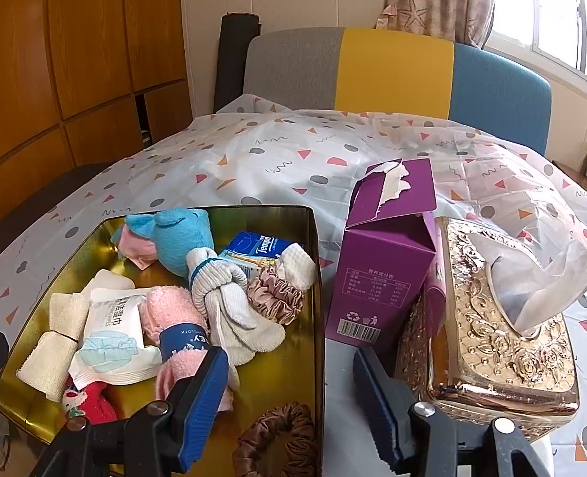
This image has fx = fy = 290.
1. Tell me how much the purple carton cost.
Can't tell from the photo
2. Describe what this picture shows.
A gold-coloured tray of rolled socks, scrunchies and other small items sits on a patterned cloth beside an opened purple carton and an ornate gold tissue box, with a grey, yellow and blue headboard behind.
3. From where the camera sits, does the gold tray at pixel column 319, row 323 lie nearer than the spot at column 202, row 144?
Yes
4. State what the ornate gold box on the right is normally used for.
Holding and dispensing tissues
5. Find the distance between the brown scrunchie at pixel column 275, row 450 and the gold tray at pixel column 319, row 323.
95 millimeters
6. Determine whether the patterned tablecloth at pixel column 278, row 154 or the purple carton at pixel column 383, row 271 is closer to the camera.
The purple carton
